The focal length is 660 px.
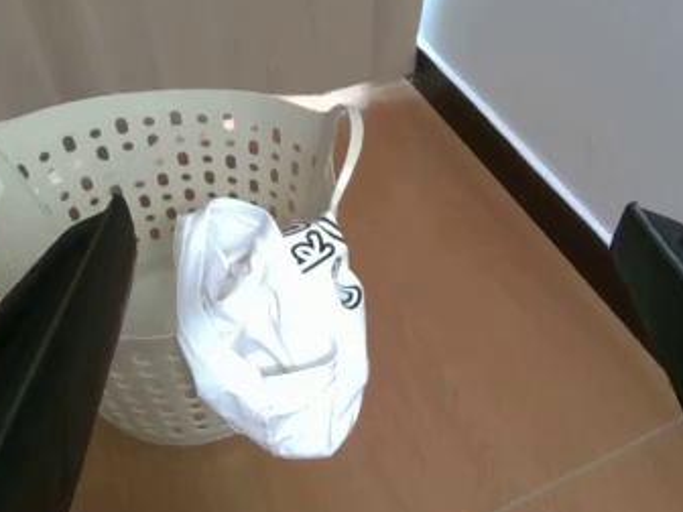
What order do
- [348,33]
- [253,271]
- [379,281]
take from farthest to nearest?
1. [348,33]
2. [379,281]
3. [253,271]

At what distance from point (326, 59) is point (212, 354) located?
80.6cm

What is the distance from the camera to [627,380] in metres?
0.905

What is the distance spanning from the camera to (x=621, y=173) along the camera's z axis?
93.6cm

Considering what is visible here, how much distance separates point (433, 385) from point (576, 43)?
0.515 m

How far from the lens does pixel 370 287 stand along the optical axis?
1012 millimetres

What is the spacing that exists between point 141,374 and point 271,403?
0.484ft

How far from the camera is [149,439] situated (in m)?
0.825

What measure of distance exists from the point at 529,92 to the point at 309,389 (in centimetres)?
68.2

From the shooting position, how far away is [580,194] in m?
1.034

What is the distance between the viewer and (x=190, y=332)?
1.864 ft

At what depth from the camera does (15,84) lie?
1.022 meters

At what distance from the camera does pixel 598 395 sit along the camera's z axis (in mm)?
891

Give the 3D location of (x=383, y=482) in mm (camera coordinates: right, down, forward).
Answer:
(51, 279, 813)

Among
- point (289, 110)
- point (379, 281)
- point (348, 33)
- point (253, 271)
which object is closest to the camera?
point (253, 271)

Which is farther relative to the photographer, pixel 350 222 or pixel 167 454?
pixel 350 222

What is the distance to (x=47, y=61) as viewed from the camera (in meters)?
1.026

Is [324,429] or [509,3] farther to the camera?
[509,3]

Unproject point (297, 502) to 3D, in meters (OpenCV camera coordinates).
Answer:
(-0.054, 0.303, 0.806)

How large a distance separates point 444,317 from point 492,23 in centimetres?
49.5

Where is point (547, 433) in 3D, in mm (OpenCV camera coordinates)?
(265, 229, 854)

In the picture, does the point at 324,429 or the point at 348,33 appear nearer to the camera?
the point at 324,429

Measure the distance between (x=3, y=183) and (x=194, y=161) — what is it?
24.4 cm
